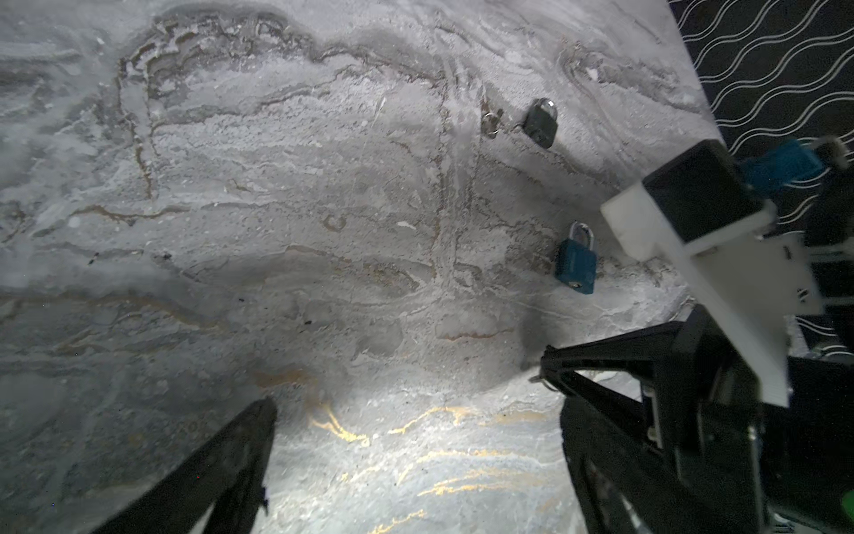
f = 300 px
(1) If the camera swivels sideways, in which direction, right or left, is the blue padlock at x=576, y=256 lost before it is ever centred?
Solution: left
(2) When listing objects in order starting from the image's left edge, does the small dark padlock at x=541, y=121 come after or before the gripper?
Solution: after
(3) Which side of centre, left or right, is the only one the blue padlock at x=576, y=256 is present in?
Solution: right
